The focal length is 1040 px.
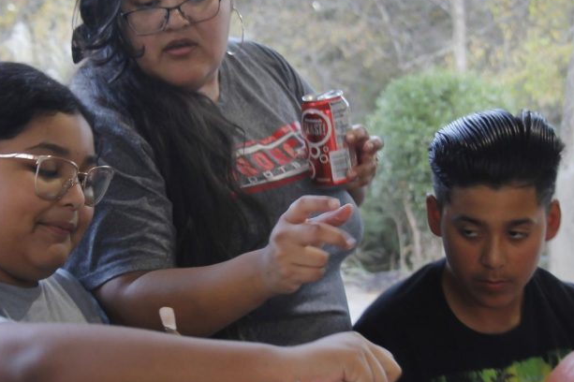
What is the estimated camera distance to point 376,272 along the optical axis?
733 centimetres

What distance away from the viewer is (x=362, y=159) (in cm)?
195

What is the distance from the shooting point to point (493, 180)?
1.86 m

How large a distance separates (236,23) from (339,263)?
5.57 metres

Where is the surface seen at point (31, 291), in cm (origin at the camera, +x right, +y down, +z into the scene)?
(-38, 15, 152)

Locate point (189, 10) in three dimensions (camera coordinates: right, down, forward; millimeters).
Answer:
(-167, -308, 1772)

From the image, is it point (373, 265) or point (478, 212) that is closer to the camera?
point (478, 212)

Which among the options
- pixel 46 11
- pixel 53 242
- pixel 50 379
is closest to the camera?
pixel 50 379

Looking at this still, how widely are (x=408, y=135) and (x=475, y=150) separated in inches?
181

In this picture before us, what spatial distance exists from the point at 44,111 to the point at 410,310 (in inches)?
30.9

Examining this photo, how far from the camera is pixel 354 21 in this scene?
8.36 m

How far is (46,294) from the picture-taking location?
1.56 m

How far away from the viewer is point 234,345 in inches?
46.4

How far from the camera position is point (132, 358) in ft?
3.75

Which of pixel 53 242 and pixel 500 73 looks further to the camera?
pixel 500 73

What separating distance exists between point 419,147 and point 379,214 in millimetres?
744

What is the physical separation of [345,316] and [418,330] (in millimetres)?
159

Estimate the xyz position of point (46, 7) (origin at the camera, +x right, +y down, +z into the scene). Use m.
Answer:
(-1.69, -1.28, 7.23)

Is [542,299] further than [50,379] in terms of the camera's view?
Yes

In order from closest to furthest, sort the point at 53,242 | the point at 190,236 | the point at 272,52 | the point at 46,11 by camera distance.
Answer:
the point at 53,242 < the point at 190,236 < the point at 272,52 < the point at 46,11

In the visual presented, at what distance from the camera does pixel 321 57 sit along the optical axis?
27.4 ft

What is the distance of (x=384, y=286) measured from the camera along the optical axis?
6.87m

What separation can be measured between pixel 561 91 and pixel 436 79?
4.50 ft
